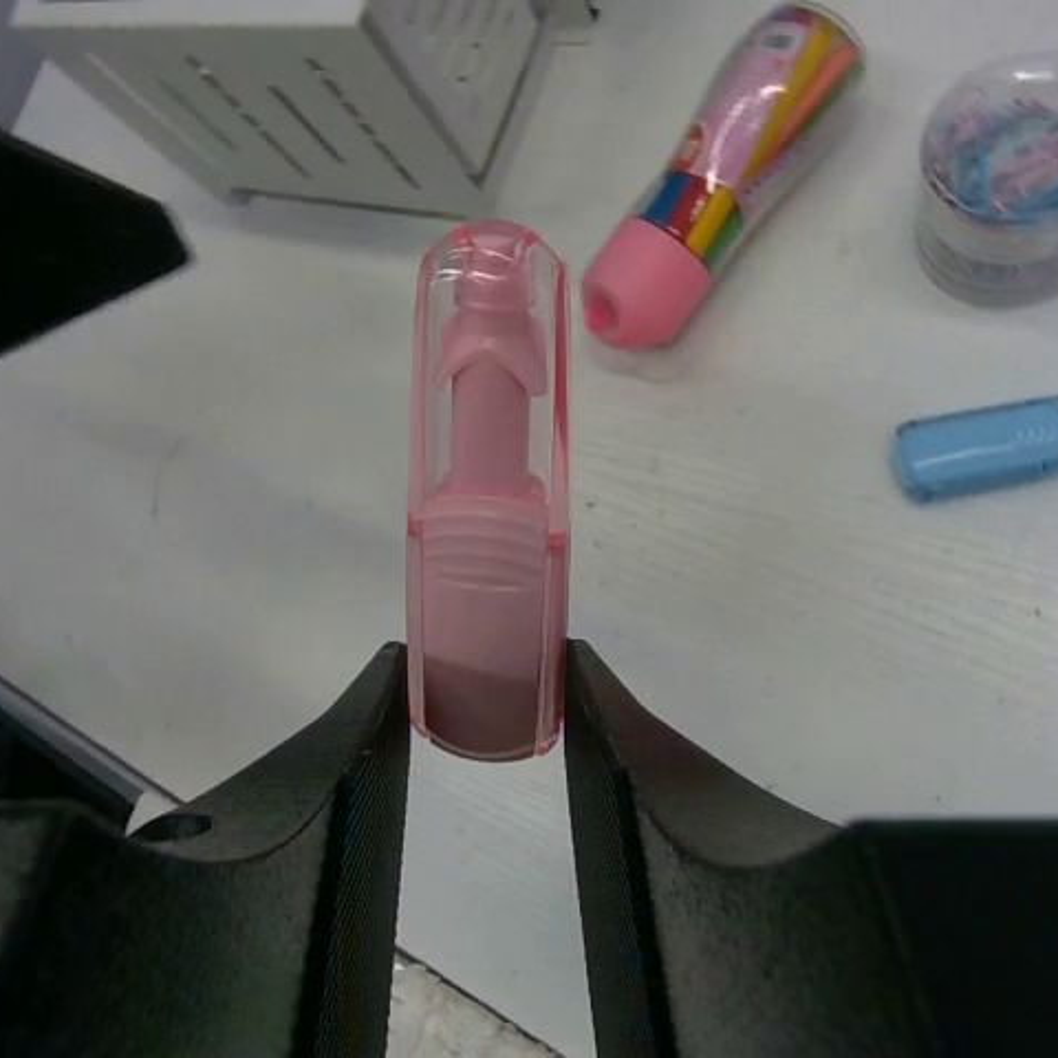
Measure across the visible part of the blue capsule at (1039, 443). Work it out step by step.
True size ≈ 2.4 cm
Endpoints: (1032, 401), (1046, 477)
Size in the image = √((1046 - 1032)² + (477 - 401)²) = 77 px
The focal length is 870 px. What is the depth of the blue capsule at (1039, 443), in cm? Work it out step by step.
Depth = focal length · true size / size in the image = 870 · 2.4 / 77 = 27.1 cm
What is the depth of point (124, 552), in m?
0.44
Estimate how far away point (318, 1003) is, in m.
0.06
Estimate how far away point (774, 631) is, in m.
0.30
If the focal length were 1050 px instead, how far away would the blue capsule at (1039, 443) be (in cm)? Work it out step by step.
Depth = focal length · true size / size in the image = 1050 · 2.4 / 77 = 32.7 cm
